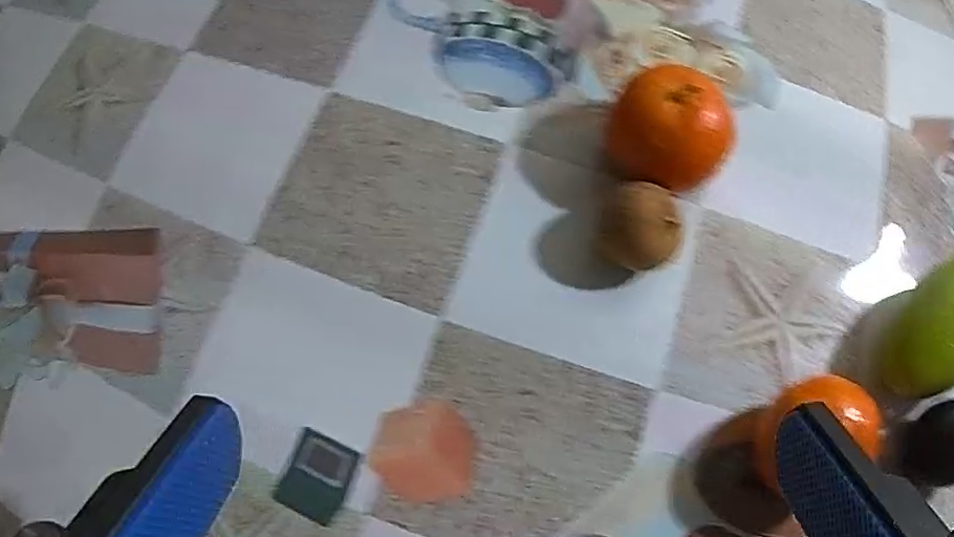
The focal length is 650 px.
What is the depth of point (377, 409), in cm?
17.7
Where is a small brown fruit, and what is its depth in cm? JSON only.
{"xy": [638, 234], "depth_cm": 17.7}
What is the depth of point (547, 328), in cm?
18.8
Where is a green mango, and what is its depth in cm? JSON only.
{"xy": [953, 319], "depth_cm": 15.5}
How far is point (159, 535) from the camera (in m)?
0.08
